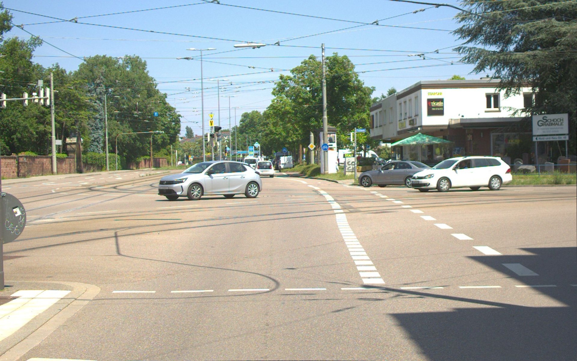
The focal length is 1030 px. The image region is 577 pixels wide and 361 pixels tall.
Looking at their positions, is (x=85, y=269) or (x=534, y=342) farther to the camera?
(x=85, y=269)

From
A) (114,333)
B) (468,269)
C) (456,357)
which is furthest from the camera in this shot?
(468,269)

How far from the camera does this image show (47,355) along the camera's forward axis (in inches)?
320

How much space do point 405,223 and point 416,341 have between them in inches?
583

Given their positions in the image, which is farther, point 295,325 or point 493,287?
point 493,287

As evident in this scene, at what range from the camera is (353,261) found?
15135 millimetres

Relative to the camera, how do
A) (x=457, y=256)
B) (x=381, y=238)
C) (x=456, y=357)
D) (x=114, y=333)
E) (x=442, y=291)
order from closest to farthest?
(x=456, y=357) < (x=114, y=333) < (x=442, y=291) < (x=457, y=256) < (x=381, y=238)

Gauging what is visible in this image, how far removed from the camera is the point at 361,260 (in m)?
15.2

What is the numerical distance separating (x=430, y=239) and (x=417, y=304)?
8286 mm

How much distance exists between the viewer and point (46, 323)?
9705 millimetres

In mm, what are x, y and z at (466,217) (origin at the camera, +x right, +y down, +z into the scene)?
(4358, 986, 24977)

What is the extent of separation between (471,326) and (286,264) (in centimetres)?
562

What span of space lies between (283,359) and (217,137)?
5797 cm

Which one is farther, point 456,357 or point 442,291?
point 442,291

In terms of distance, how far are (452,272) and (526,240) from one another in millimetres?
5214

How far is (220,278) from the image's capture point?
13304 mm

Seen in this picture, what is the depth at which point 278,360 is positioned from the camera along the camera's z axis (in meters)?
8.01

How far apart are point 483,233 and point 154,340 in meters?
12.3

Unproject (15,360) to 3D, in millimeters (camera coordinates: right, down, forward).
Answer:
(-2110, 1417, 8012)

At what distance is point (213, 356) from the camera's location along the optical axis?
807 cm

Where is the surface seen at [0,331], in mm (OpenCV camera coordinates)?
(-2566, 1374, 9224)

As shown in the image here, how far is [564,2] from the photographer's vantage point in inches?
2365

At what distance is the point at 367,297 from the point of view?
11.3 m
